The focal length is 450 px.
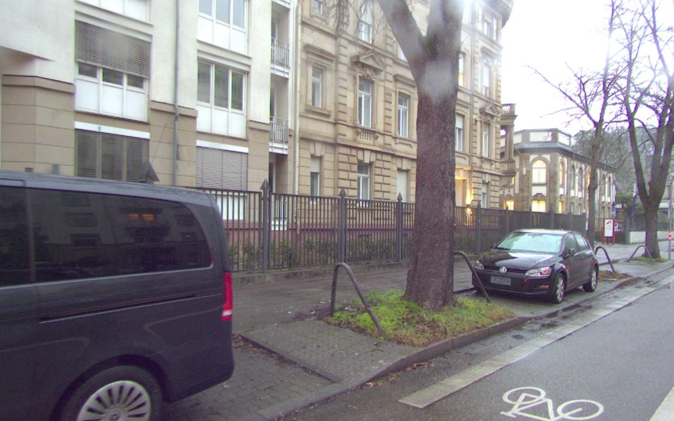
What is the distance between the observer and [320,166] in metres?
19.6

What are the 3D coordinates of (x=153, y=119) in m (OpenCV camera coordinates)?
(-5.79, -2.78, 14.04)

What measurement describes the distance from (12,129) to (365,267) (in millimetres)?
9997

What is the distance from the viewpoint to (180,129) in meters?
14.7

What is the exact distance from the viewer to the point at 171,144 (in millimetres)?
14436

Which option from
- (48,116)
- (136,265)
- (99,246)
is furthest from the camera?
(48,116)

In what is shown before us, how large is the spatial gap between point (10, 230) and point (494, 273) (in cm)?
858

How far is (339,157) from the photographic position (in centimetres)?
2000

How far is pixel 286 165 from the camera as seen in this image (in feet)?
59.4

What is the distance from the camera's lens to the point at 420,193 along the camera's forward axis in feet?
22.9

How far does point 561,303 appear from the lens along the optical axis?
29.7ft

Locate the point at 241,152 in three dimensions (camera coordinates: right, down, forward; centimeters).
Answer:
(-352, -206, 1648)

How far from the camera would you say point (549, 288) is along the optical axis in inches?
350

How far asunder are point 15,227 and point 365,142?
1907cm

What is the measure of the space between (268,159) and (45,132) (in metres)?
7.51

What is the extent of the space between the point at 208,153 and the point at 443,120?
34.8 feet

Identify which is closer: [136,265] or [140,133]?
[136,265]

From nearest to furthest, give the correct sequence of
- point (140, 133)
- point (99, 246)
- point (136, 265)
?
1. point (99, 246)
2. point (136, 265)
3. point (140, 133)

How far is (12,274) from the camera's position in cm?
243

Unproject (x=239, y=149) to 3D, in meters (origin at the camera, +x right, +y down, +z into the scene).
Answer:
(-3.58, -2.15, 16.36)

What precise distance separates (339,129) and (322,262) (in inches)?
322

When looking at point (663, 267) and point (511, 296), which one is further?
point (663, 267)

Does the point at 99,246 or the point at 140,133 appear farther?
the point at 140,133
